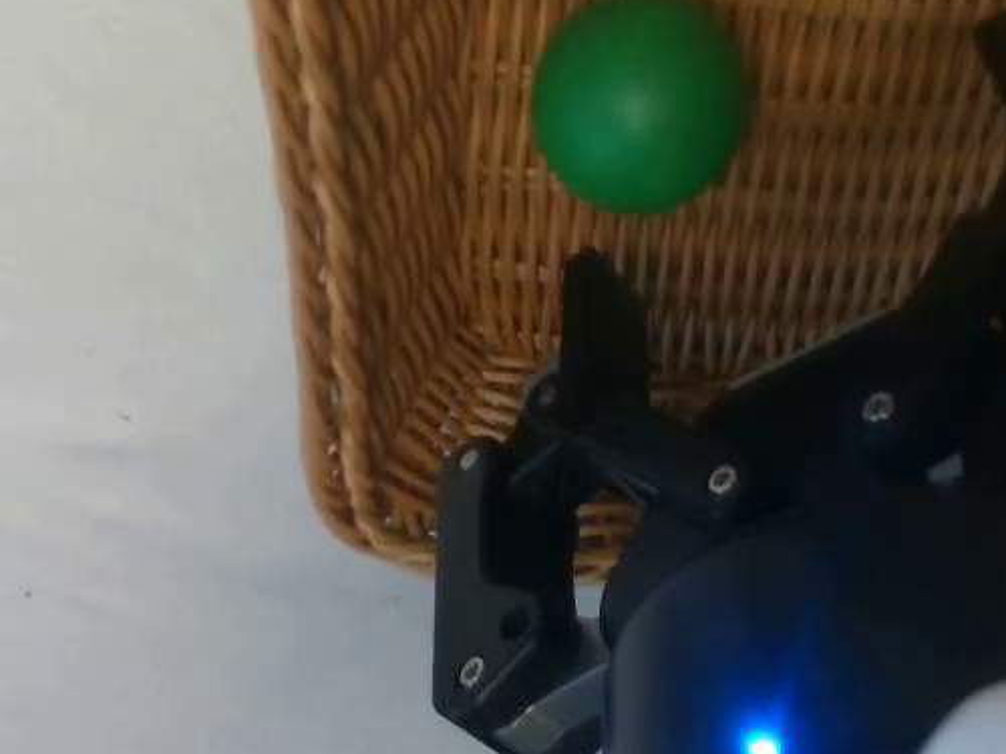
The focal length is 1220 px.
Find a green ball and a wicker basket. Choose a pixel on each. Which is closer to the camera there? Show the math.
Green ball: pixel (640, 99), depth ≈ 23.7 cm
Wicker basket: pixel (385, 332), depth ≈ 27.0 cm
Comparison: 23.7 < 27.0
Answer: green ball
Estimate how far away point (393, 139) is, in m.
0.242
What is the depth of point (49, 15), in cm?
27.6
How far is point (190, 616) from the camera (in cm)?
44.3
